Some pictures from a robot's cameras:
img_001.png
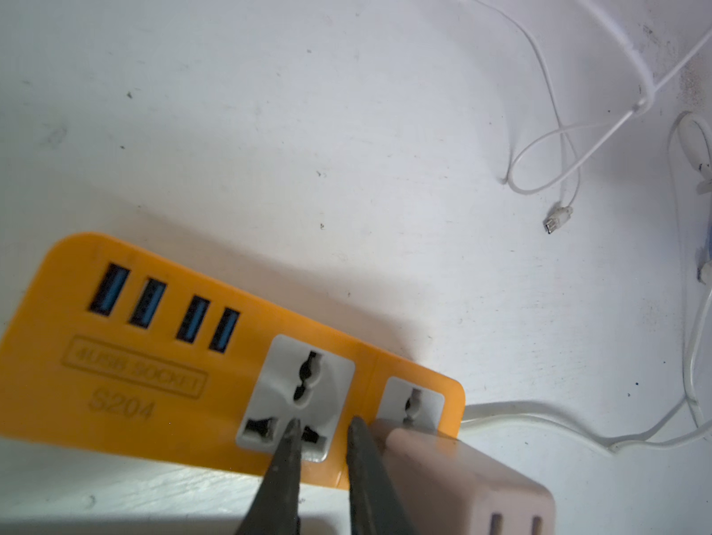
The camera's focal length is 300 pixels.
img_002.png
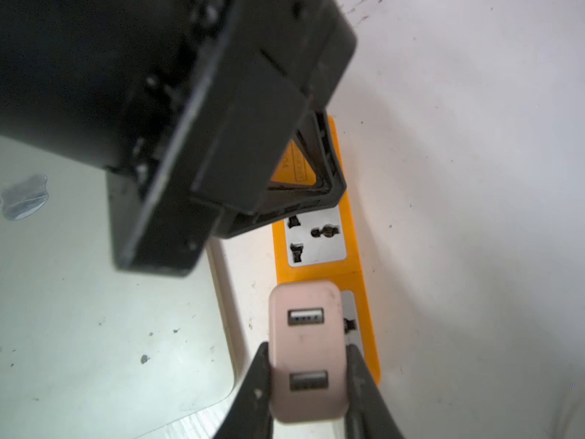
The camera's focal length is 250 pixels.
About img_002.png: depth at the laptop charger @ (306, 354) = 3.3 inches
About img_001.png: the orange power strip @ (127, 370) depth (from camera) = 2.9 inches
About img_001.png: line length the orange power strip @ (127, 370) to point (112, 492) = 2.3 inches
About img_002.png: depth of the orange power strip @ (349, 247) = 5.6 inches
